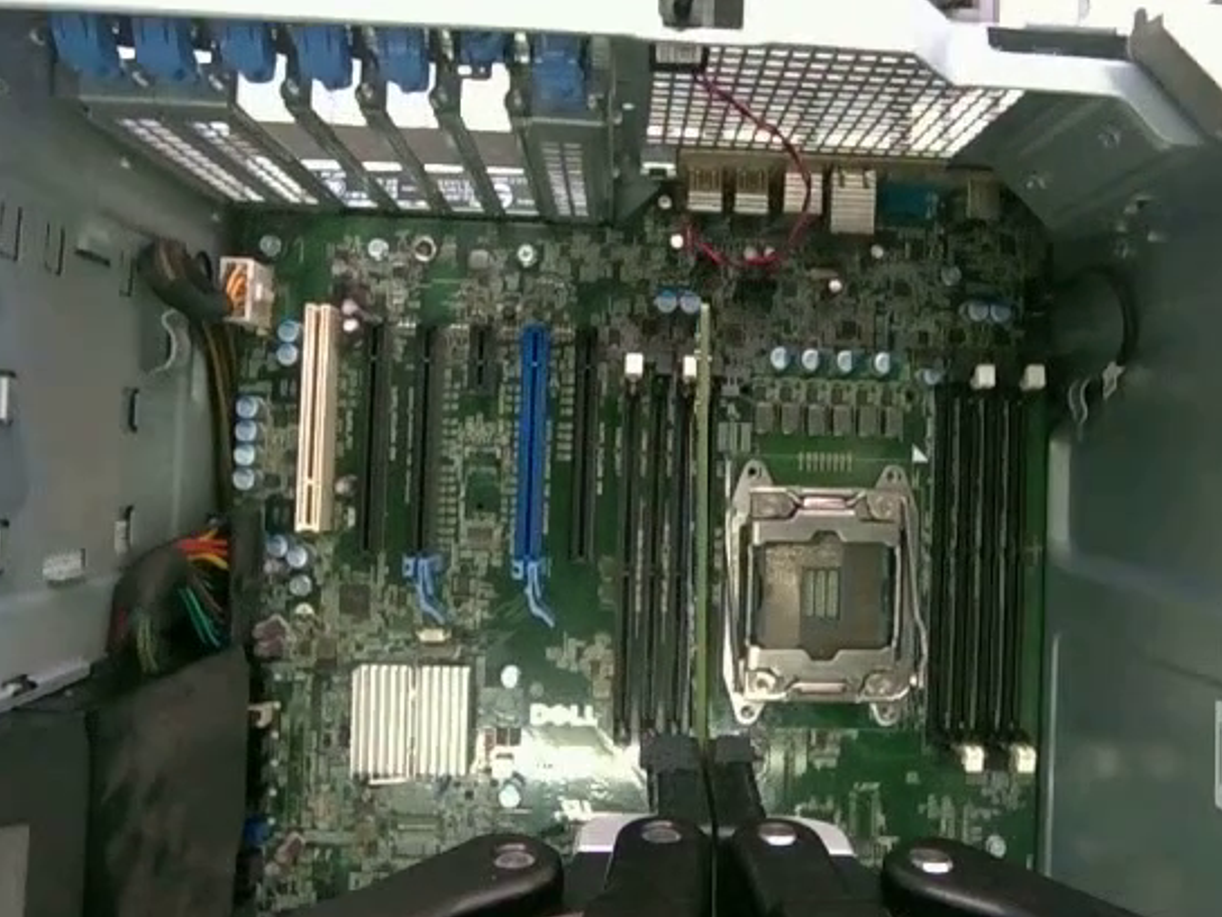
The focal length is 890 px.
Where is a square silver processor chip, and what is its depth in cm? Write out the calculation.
Location: (821, 601)
Opposite edges: (824, 488), (824, 700)
Apparent size = 700 - 488 = 212 px
True size ≈ 8.3 cm
Depth = focal length * true size / apparent size = 890 * 8.3 / 212 = 34.8 cm
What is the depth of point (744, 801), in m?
0.113
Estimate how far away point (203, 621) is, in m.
0.308
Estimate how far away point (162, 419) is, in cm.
30.3
